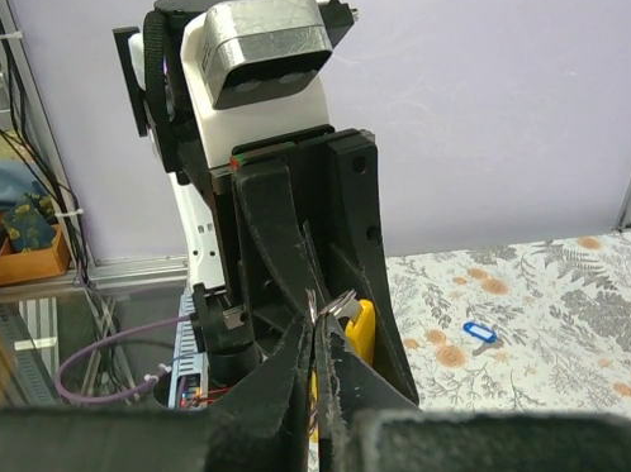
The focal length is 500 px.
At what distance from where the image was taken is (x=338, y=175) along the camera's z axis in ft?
0.698

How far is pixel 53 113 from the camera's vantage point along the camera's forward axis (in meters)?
0.719

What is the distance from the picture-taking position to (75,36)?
0.672 meters

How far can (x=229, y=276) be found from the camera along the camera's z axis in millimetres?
242

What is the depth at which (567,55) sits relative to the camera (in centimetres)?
79.0

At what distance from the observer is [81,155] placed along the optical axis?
29.80 inches

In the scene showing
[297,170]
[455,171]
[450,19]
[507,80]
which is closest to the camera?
[297,170]

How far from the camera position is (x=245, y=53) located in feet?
0.550

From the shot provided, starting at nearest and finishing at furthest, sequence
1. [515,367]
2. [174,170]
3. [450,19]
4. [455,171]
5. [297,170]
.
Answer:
[297,170]
[174,170]
[515,367]
[450,19]
[455,171]

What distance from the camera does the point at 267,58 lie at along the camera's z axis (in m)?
0.170

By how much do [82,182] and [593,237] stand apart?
881 mm

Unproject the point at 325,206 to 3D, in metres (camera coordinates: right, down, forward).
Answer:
(0.004, -0.013, 0.231)

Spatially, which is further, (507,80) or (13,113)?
(507,80)

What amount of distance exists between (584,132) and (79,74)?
0.817m

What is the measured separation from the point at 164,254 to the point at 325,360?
2.657 feet

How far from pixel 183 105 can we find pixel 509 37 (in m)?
0.663

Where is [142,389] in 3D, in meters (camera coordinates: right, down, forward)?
(-0.215, 0.191, 0.608)

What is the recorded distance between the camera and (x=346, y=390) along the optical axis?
86 mm

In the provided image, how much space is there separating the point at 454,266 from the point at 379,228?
63.7 centimetres

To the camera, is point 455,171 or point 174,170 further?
point 455,171

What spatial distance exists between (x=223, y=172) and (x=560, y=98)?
0.788m

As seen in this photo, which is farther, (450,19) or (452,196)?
(452,196)

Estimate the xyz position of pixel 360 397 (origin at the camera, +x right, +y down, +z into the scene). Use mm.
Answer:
(8, 28, 83)
